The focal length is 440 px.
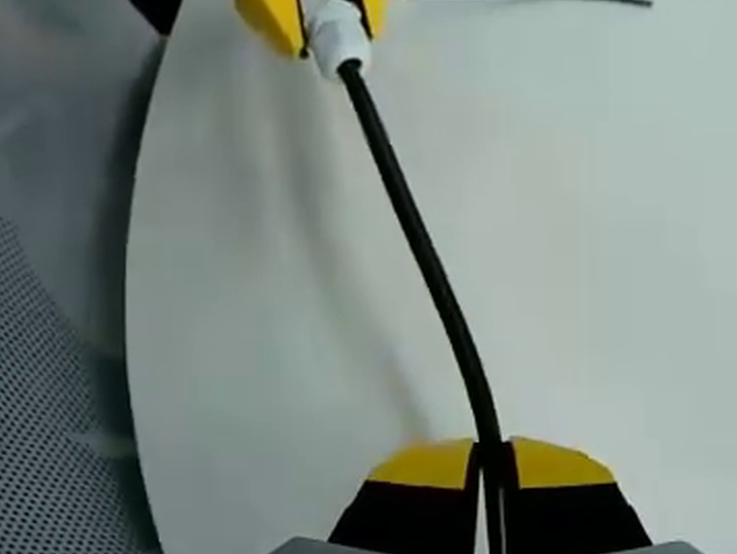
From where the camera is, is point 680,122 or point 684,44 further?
point 684,44

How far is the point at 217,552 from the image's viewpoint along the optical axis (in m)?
0.141

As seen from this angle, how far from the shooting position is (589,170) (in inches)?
7.94

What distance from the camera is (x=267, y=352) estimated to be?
0.178 m

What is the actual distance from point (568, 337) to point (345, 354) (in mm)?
91

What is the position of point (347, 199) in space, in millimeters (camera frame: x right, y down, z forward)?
(-10, -37, 208)

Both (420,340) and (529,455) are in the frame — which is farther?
(420,340)

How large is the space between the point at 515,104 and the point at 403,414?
0.181m

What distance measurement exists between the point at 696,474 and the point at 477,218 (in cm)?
15.3

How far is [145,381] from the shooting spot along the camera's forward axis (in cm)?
17.6

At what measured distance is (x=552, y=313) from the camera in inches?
6.72

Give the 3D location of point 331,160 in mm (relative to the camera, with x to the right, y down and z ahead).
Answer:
(-21, -59, 221)

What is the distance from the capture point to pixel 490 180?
0.205m

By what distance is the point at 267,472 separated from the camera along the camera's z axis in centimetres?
15.5

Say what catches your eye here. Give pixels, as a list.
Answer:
- white cable gland (333,38)
- black cable (428,263)

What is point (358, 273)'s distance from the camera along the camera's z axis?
0.189m

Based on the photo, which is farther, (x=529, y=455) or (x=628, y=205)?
(x=628, y=205)

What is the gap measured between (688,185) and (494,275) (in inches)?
5.19
